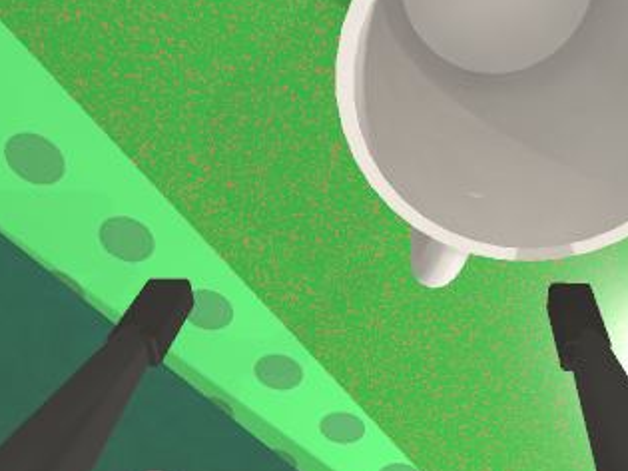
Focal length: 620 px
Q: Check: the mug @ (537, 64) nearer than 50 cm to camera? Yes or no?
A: yes
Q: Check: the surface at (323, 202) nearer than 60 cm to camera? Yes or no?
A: yes
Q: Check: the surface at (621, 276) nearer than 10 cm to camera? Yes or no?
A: no
